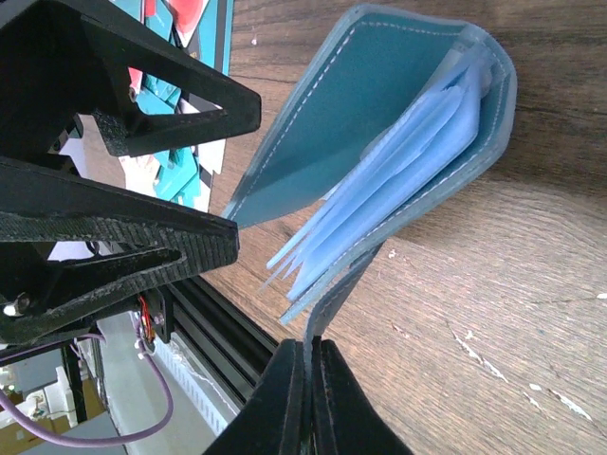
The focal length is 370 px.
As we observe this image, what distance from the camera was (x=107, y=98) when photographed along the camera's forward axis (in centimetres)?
14.8

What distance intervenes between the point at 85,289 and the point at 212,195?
0.200 m

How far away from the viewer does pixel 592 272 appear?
121 mm

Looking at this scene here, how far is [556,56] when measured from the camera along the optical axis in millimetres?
118

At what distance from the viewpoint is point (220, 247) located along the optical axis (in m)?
0.104

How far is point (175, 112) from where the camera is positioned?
1.042 feet

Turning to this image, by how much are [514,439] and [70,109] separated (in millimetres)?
226

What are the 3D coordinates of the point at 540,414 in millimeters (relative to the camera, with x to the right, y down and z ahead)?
(92, 72, 141)

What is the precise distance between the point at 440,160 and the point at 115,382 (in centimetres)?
85.8

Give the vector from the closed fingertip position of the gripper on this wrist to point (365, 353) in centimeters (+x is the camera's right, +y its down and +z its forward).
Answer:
(3.4, 3.6, 11.0)

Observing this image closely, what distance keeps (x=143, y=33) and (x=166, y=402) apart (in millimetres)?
502

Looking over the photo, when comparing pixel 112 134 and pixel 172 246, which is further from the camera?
pixel 112 134

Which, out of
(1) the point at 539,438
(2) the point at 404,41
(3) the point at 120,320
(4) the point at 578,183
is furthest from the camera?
(3) the point at 120,320

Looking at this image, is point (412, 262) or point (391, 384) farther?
point (391, 384)

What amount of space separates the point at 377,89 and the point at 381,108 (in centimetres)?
1.1

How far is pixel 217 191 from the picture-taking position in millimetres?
298

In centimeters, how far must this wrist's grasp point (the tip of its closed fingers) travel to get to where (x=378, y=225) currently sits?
4.0

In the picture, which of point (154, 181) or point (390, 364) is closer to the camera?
point (390, 364)

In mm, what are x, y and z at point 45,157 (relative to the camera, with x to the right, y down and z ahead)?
(-97, -26, 138)

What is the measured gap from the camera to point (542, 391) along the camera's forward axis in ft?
0.455

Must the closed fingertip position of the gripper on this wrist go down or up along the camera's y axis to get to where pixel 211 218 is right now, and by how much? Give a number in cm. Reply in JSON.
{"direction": "up", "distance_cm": 3.7}

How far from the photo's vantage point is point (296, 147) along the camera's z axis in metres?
0.121

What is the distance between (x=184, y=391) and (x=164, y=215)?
41.0 cm

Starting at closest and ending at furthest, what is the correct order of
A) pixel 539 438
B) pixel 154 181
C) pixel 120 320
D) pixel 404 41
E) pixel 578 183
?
1. pixel 404 41
2. pixel 578 183
3. pixel 539 438
4. pixel 154 181
5. pixel 120 320

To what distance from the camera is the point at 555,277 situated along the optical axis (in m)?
0.129

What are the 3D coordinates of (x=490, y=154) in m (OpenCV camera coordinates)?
(0.043, -0.016, 0.083)

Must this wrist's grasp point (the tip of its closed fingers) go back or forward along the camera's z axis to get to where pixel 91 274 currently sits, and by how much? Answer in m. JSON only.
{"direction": "forward", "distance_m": 0.018}
